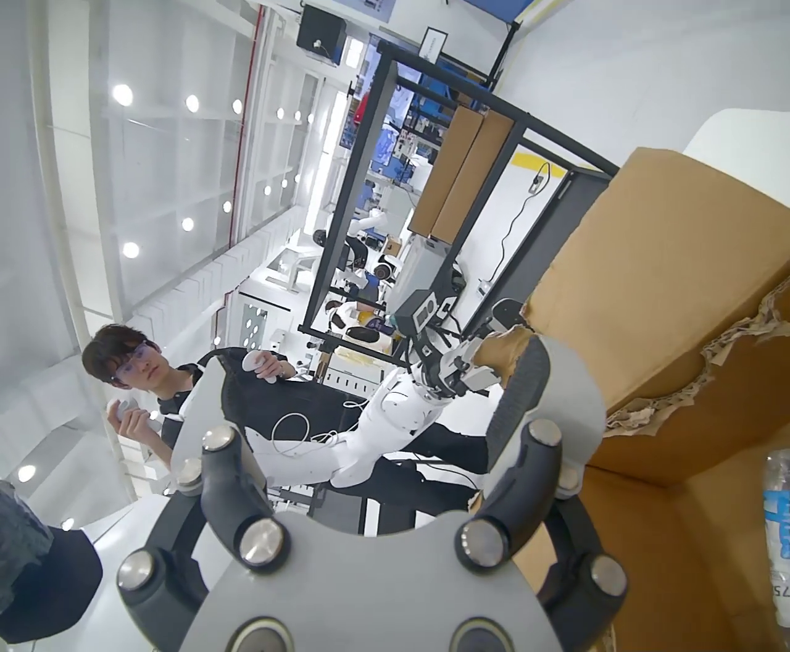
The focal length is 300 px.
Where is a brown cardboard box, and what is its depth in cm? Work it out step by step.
Pixel: (465, 125)
Endpoints: (418, 232), (471, 110)
Size in the image = sqrt((471 - 418)**2 + (232 - 110)**2) = 133 px
Physical size ~ 29.4 cm
Distance = focal length * physical size / size in the image = 300 * 29.4 / 133 = 66.3 cm
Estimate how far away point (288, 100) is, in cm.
439.4
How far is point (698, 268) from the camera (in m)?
0.18
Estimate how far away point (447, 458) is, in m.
0.98
